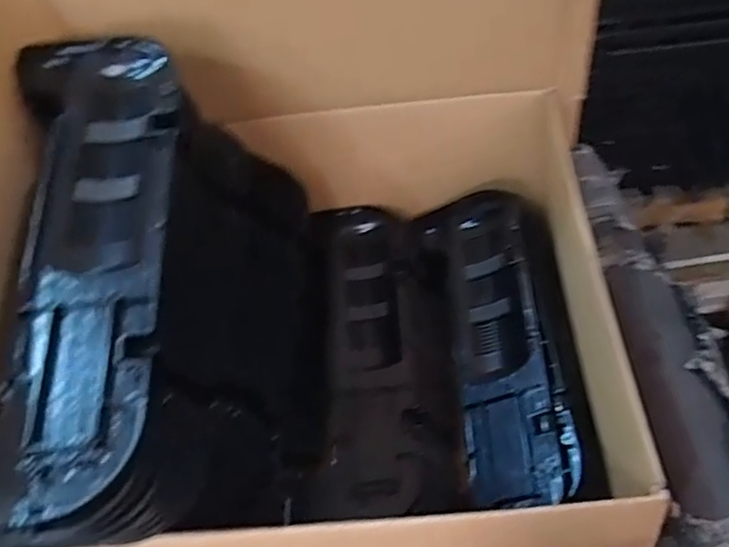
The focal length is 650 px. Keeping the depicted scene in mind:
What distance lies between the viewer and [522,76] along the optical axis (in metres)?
0.77

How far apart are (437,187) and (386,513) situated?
1.575 feet

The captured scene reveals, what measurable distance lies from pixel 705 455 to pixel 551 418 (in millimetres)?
161

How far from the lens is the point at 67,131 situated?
65.4cm

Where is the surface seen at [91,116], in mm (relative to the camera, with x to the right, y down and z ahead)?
(-260, -150, 668)

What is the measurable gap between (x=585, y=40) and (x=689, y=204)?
1310 millimetres

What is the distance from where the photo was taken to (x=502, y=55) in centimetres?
74.3

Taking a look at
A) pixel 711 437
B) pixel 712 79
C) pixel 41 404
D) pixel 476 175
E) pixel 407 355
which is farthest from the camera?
pixel 712 79

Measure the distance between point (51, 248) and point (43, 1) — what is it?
11.09 inches

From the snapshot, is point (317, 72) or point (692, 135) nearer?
point (317, 72)

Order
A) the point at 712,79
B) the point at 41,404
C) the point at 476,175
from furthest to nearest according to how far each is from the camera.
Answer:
1. the point at 712,79
2. the point at 476,175
3. the point at 41,404

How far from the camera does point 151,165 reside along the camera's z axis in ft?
2.10

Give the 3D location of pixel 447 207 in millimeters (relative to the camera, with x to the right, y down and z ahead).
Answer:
(129, -97, 975)

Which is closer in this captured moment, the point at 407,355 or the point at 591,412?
the point at 591,412

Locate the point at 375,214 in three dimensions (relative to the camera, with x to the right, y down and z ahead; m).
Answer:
(0.021, -0.087, 0.983)

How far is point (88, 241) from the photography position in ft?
1.96

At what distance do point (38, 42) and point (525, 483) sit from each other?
2.270ft

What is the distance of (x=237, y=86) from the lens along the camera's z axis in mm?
790

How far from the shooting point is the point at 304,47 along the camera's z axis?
773mm

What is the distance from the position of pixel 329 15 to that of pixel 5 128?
35.4 cm

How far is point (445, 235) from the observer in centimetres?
94.7

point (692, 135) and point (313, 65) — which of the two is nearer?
point (313, 65)

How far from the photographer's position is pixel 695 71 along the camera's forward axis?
1655 mm
